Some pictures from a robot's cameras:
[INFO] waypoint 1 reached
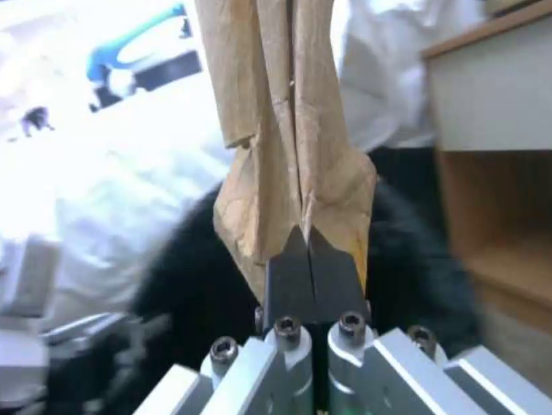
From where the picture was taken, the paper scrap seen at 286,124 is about 0.141 m away.
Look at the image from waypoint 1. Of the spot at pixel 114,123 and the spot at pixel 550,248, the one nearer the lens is the spot at pixel 114,123.
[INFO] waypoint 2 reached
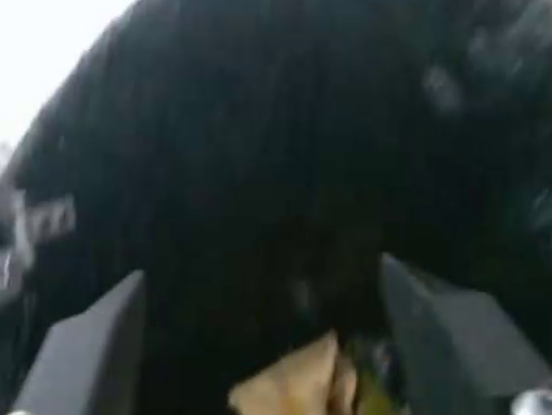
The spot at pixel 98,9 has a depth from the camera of 0.515 m.
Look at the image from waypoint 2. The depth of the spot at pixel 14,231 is 0.240 m.
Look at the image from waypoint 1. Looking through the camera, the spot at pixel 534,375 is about 0.546 m away.
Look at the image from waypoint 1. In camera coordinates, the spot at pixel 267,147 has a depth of 0.149 m.
